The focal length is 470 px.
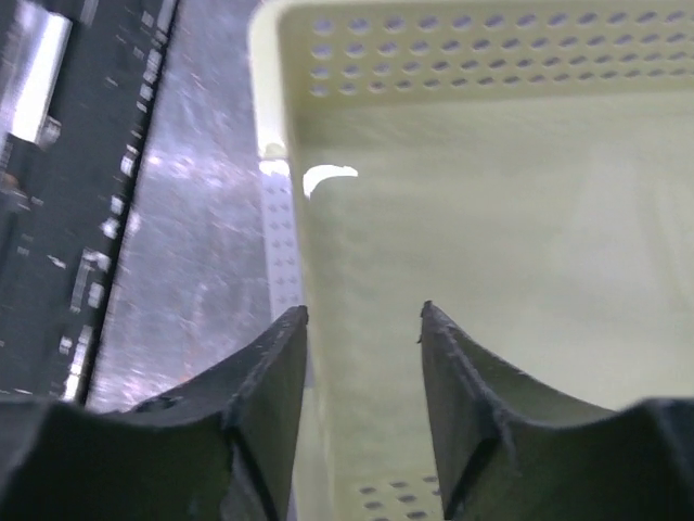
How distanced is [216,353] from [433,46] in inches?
7.08

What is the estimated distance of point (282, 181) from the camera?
16.6 centimetres

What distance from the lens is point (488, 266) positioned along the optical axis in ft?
0.839

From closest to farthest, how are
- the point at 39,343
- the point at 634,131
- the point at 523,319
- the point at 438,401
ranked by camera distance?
the point at 438,401, the point at 39,343, the point at 523,319, the point at 634,131

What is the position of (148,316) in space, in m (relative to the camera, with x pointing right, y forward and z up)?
(-0.098, 0.235, -0.028)

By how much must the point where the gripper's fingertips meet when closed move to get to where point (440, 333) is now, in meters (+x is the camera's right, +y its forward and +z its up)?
(0.017, -0.036, -0.001)

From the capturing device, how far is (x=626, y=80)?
10.45 inches

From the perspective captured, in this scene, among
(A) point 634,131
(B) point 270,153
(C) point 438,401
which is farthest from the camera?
(A) point 634,131

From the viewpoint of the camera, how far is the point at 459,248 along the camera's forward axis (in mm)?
256

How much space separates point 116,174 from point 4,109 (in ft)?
0.204

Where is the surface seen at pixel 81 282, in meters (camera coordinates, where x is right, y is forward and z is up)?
(-0.129, 0.234, -0.011)

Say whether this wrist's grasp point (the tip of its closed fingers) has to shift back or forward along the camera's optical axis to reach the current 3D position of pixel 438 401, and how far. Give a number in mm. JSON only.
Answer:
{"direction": "back", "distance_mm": 44}

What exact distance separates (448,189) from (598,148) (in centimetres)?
9.9

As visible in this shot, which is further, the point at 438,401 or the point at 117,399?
the point at 117,399

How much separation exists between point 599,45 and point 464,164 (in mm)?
88

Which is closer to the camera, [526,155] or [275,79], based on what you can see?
[275,79]

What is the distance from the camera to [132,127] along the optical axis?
0.812 feet

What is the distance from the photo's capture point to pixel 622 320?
25.9 centimetres

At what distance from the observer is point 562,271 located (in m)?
0.259

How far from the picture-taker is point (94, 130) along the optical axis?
0.803 ft

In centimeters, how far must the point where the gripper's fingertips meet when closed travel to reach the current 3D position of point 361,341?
9.7

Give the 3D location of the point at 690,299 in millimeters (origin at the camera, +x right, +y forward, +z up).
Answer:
(203, 265, -23)

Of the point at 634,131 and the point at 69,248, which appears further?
the point at 634,131

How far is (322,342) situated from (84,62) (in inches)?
7.53

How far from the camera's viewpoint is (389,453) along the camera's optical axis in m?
0.236

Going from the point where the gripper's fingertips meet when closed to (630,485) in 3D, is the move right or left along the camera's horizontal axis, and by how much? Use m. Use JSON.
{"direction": "right", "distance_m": 0.017}

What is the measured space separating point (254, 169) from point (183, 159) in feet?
0.119
